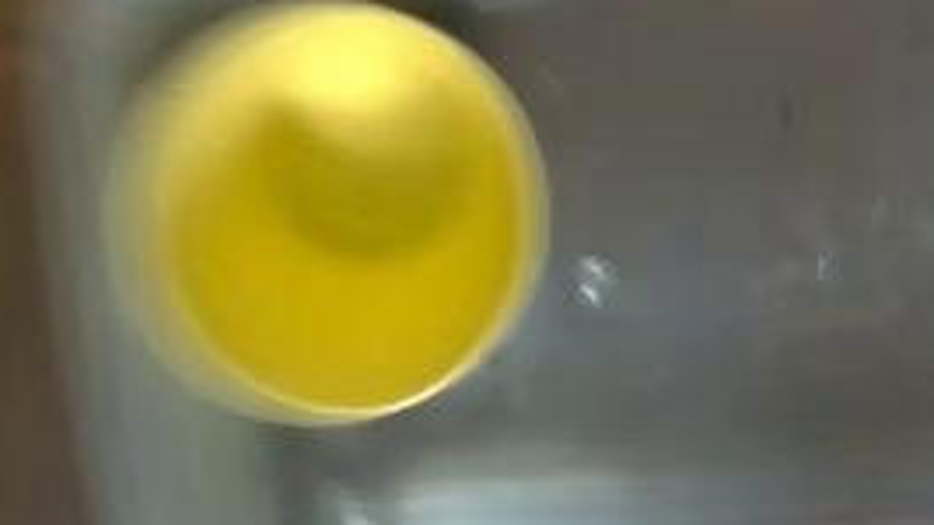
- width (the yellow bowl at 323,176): 81 millimeters.
